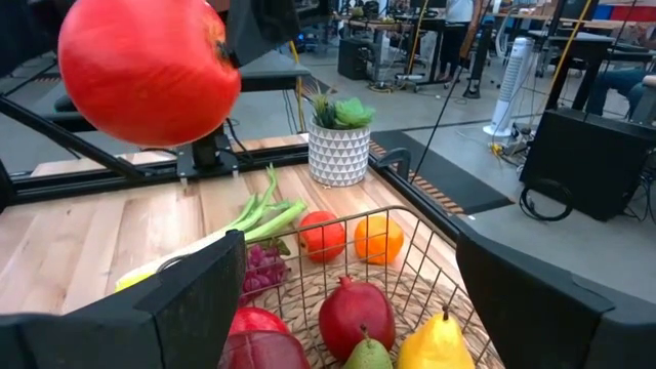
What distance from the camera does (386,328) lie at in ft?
1.08

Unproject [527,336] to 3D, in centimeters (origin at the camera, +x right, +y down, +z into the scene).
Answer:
(4.7, 3.5, 7.6)

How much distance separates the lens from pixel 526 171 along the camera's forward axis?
7.791 feet

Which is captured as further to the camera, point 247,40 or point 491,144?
point 491,144

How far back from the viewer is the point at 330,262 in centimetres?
50.5

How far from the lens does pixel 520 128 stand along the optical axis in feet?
10.48

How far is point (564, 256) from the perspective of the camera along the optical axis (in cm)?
178.1

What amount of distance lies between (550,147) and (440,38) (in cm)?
299.8

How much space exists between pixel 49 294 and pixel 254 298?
0.28 metres

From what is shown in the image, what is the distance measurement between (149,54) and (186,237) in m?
0.47

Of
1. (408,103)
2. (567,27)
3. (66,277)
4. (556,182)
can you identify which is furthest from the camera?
(408,103)

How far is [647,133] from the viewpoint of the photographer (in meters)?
1.85

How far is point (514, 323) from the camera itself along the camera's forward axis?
0.08m

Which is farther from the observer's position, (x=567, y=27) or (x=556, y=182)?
(x=567, y=27)

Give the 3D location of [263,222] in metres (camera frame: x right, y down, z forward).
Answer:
(-0.105, 0.061, 0.565)

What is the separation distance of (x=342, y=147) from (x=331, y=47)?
238.11 inches

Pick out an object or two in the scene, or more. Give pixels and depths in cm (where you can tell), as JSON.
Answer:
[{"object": "green pear", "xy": [366, 353], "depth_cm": 26.9}, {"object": "yellow pear", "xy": [441, 343], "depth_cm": 29.2}, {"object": "dark red pomegranate", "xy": [356, 317]}]

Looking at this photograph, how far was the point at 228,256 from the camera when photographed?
8.8cm
